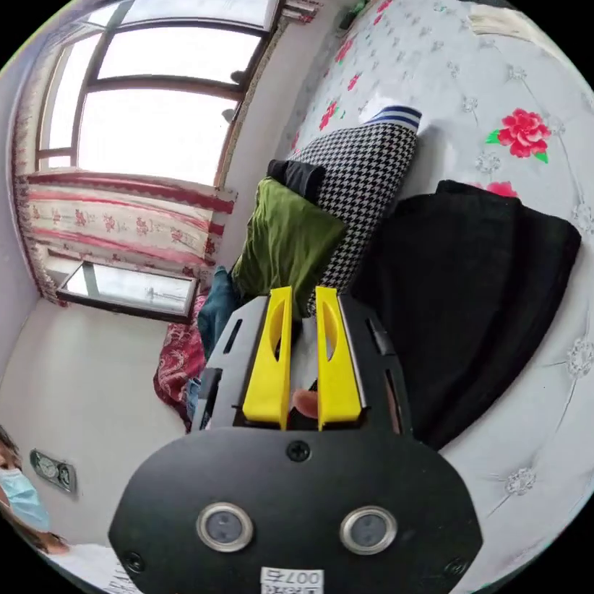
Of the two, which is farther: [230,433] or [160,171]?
[160,171]

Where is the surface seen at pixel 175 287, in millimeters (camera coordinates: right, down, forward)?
(-1379, -108, 2075)

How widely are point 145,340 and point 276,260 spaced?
90.82 inches

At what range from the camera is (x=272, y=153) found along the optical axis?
1379 millimetres

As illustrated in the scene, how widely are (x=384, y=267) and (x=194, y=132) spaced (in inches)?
76.73

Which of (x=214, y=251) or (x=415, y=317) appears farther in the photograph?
(x=214, y=251)

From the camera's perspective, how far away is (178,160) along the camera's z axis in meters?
1.371

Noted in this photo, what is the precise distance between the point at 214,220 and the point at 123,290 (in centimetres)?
139.3

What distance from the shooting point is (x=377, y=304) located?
1.163ft

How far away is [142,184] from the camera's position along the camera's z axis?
47.83 inches

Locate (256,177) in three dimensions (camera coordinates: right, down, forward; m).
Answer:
(-0.326, -0.982, 1.486)

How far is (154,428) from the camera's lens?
1.429 m

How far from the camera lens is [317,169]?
330mm

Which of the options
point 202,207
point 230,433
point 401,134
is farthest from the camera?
point 202,207

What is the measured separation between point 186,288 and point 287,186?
6.869ft

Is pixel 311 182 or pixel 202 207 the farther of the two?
pixel 202 207

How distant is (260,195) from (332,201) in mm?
204

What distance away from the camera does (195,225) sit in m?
1.573

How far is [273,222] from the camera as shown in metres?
0.415

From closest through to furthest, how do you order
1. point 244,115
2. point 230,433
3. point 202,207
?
point 230,433
point 244,115
point 202,207

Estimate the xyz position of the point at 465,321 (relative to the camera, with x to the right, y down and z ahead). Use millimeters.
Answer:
(199, 30, 192)

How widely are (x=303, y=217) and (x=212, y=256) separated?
166.3 cm

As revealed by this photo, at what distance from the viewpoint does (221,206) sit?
150.9cm
